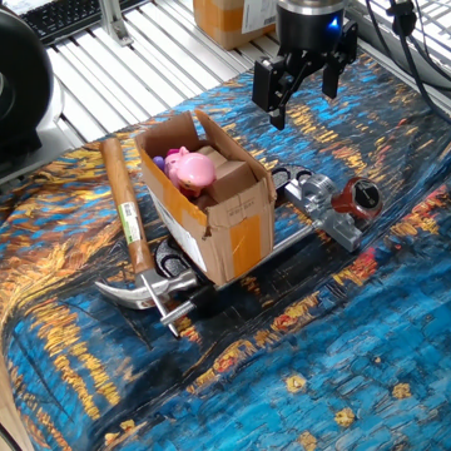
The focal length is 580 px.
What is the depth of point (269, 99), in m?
0.664
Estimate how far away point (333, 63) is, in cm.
69.7
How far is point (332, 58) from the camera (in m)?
0.689
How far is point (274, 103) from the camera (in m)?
0.684
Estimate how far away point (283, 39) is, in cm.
63.7
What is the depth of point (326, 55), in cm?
67.3
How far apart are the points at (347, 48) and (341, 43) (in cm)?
1.1
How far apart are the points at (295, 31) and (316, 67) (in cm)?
7.6
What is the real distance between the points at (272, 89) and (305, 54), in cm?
5.5
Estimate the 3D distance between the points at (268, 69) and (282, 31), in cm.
4.3
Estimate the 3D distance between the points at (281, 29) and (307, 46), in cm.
3.5
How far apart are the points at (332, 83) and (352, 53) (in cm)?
4.6
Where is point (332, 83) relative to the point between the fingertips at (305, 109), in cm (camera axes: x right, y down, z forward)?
3.5, -3.3, -0.3
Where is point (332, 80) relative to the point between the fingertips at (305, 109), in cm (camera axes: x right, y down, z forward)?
3.5, -3.6, -0.5
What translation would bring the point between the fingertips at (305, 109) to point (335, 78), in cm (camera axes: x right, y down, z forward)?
3.8, -3.7, -1.2
